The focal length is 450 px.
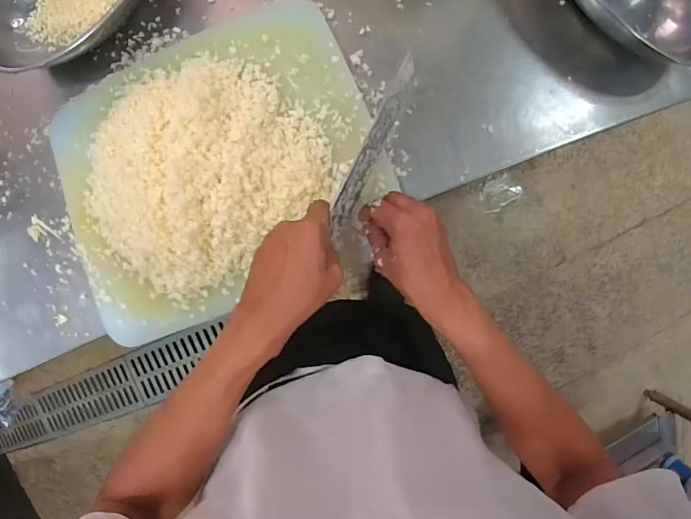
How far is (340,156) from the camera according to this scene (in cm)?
49.3

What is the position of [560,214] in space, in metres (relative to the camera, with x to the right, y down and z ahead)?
(0.766, -0.168, 1.453)

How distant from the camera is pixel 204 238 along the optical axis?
0.474 meters

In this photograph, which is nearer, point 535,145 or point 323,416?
point 323,416

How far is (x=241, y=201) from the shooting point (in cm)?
47.2

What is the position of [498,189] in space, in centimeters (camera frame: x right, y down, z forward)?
(52.7, -24.1, 146.1)

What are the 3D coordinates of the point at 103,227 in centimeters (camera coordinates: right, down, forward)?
(-29.5, -4.4, 49.3)

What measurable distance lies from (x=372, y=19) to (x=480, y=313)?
389 millimetres

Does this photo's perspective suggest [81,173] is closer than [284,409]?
No

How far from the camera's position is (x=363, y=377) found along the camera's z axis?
1.310 ft

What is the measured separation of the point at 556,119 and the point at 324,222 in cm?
36.4

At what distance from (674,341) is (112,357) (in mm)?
2290

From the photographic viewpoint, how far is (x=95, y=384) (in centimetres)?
147.8

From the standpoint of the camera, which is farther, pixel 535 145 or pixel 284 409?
pixel 535 145

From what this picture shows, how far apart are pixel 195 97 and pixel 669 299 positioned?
6.099 feet

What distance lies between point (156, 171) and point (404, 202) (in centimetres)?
26.6

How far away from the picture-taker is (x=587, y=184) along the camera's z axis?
1472mm

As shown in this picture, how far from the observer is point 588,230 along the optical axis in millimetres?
1454

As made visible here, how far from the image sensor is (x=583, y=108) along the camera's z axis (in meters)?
0.532

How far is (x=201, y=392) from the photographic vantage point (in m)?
0.339

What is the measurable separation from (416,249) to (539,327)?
4.185 ft
